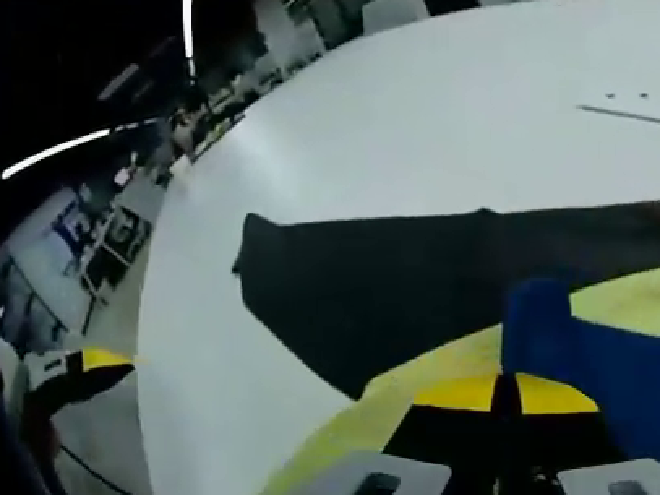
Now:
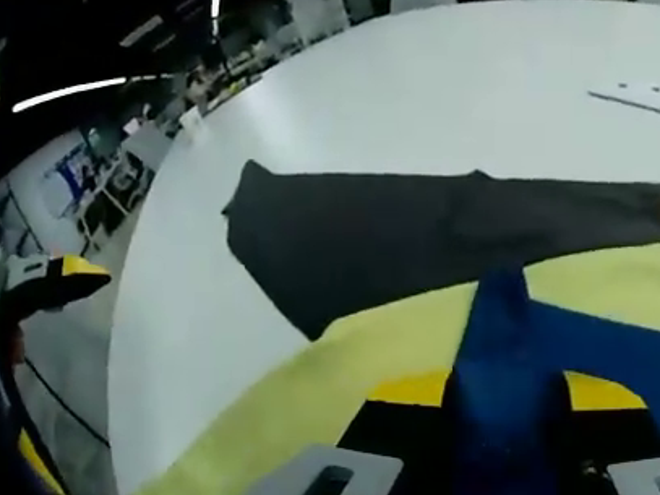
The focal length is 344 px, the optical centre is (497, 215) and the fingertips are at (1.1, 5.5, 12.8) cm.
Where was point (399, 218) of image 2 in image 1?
[415, 264]
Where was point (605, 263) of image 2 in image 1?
[622, 290]
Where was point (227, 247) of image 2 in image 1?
[244, 306]
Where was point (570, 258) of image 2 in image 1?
[587, 290]
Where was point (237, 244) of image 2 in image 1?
[254, 303]
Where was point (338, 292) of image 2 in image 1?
[368, 345]
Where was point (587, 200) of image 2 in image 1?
[595, 227]
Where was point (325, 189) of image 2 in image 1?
[335, 237]
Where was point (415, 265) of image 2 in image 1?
[440, 312]
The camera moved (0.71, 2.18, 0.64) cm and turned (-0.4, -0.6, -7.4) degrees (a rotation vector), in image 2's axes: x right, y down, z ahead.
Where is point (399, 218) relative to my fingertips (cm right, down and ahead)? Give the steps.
Same point in image 1: (415, 264)
Lens distortion: small
With the camera's turn undone = (415, 264) rotated by (0.4, 0.6, 7.4) degrees = (413, 251)
Parallax in y = 251 - 218 = 33 px
Pixels from centre = 251 - 215 = 36 px
Depth = (focal length * move down - pixels from centre * move ahead) / parallax = (344 * 2.18 - 36 * 0.64) / 33 = (749.92 - 23.04) / 33 = 726.88 / 33 = 22.0 cm
Right of the camera = (x - centre x) * depth / focal length = (399 - 497) * 22.0 / 344 = -6.3 cm
Down from the camera = (y - centre y) * depth / focal length = (218 - 215) * 22.0 / 344 = 0.2 cm
Offset = (right, down, depth) - fingertips = (-6.3, 0.2, 22.0) - (1.1, 5.5, 12.8) = (-7.4, -5.3, 9.2) cm
Would closing now pinch that exact spot? no
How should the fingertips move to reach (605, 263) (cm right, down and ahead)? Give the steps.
Same point in image 1: (622, 290)
Lens distortion: too large to triangulate
Estimated depth ~ 15.6 cm
Right of the camera ~ 5.1 cm
Down from the camera ~ 2.3 cm
Offset = (right, down, depth) - fingertips = (5.1, 2.3, 15.6) - (1.1, 5.5, 12.8) = (4.0, -3.2, 2.8) cm
Would closing now pinch that exact spot? no
